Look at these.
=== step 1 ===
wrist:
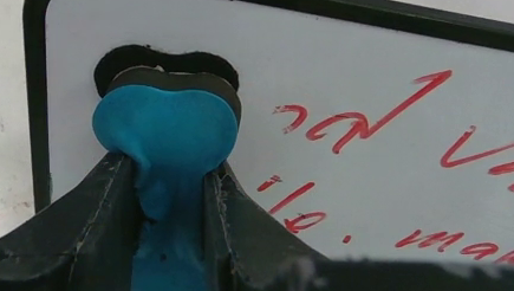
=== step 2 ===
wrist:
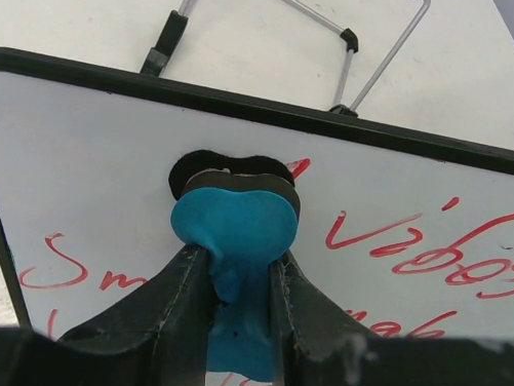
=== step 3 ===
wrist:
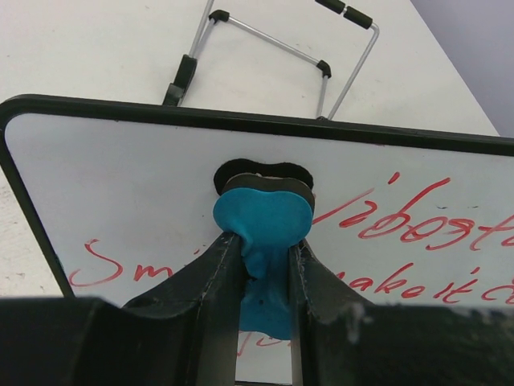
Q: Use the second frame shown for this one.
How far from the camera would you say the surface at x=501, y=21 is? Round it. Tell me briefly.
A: The surface at x=501, y=21 is at a depth of 55 cm.
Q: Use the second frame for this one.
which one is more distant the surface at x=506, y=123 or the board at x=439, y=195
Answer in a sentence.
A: Of the surface at x=506, y=123 and the board at x=439, y=195, the more remote from the camera is the surface at x=506, y=123.
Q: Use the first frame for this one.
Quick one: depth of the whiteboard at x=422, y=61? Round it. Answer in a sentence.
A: Looking through the camera, the whiteboard at x=422, y=61 is about 14 cm away.
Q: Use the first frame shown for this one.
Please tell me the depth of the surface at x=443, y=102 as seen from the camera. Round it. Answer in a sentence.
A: The surface at x=443, y=102 appears at a camera distance of 15 cm.
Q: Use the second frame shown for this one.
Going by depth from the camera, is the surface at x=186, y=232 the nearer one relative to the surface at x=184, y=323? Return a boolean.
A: False
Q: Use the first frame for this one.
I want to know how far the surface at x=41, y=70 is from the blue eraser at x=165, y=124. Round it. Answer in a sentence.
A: From the surface at x=41, y=70 to the blue eraser at x=165, y=124 it is 4 cm.
